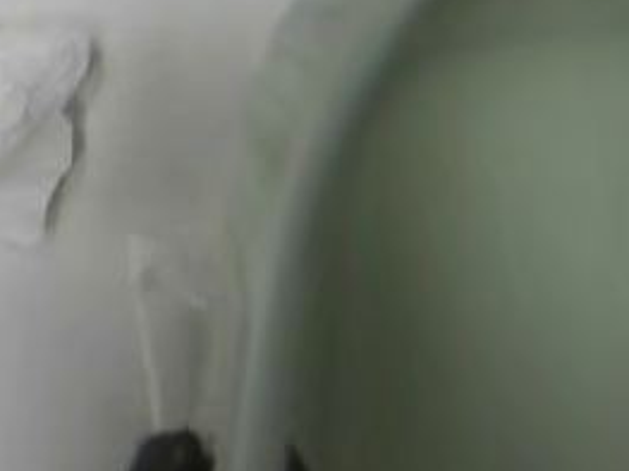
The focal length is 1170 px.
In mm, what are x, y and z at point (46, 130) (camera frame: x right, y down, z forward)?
(-49, -19, 209)

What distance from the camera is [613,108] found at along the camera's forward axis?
0.17 metres

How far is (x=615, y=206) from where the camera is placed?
0.568ft

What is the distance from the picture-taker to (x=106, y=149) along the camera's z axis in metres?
0.23

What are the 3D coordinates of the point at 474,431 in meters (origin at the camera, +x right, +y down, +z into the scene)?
(0.023, 0.028, 0.174)

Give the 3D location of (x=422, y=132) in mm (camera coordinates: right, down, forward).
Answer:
(15, -14, 163)

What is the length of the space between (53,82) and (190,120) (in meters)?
0.04

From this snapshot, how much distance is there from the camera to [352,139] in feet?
0.53

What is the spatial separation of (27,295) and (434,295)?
0.10 metres

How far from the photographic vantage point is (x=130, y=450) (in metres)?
0.24

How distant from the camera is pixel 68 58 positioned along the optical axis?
0.687ft

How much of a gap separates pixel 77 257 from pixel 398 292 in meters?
0.09

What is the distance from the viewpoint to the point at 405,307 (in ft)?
0.55

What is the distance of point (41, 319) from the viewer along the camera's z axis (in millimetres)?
233

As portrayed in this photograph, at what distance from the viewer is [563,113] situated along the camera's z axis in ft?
0.55

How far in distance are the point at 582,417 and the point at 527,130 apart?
44mm
